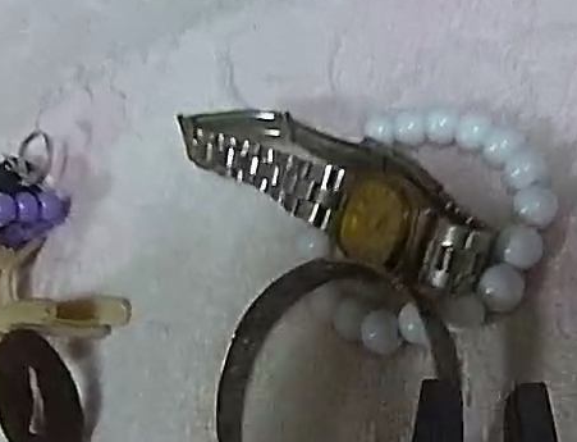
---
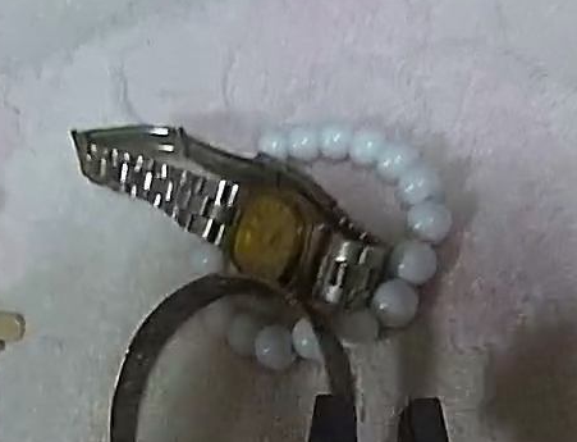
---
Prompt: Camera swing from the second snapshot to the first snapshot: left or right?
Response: left

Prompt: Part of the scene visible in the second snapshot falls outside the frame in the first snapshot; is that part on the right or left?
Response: right

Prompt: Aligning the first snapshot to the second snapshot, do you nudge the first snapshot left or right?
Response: left

